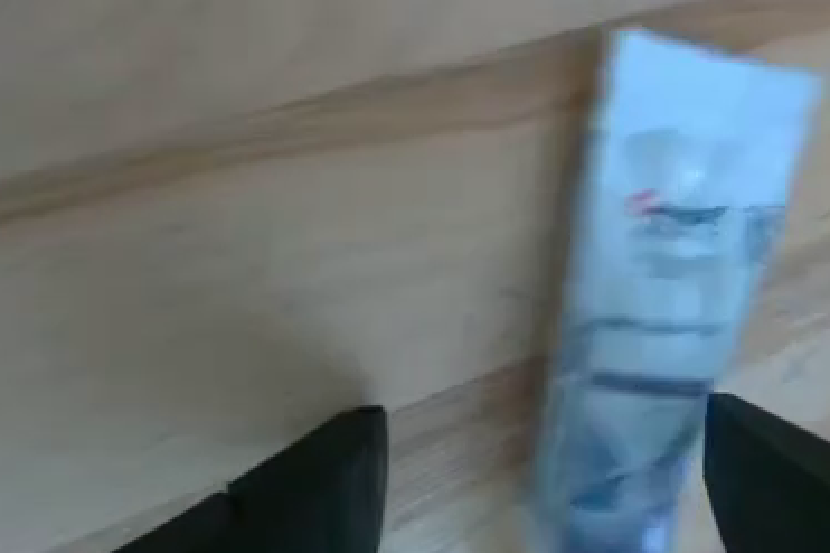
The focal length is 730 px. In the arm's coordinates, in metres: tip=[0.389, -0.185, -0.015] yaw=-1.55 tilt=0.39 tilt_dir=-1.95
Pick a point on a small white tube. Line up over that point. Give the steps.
Small white tube: at (656, 332)
Where the gripper would land: (536, 420)
Error right in the picture ≈ 0.012 m
Error up in the picture ≈ 0.019 m
Picture right, in the arm's axes = (cos(yaw), sin(yaw)) = (cos(-1.55), sin(-1.55)) = (0.021, -1.000)
Picture up, in the arm's axes = (-sin(yaw), cos(yaw)) = (1.000, 0.021)
Move = error right × picture right + error up × picture up = 0.012 × (0.021, -1.000) + 0.019 × (1.000, 0.021) = (0.019, -0.012) m
New position = tip + move = (0.389, -0.185) + (0.019, -0.012) = (0.408, -0.197) m
Length of the move = √(0.019² + (-0.012)²) = 0.022 m
Lined up before the move (within 0.02 m)? 0.022 ≥ 0.02, so no
